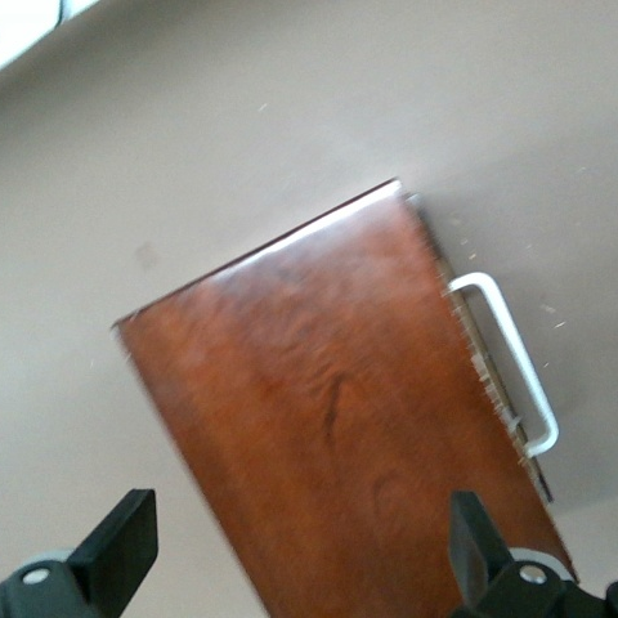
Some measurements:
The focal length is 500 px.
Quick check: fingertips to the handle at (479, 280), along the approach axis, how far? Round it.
I'd say 25 cm.
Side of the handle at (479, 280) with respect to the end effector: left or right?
Pretty sure it's right.
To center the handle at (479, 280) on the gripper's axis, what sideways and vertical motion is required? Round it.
Go 13 cm right and 7 cm up.
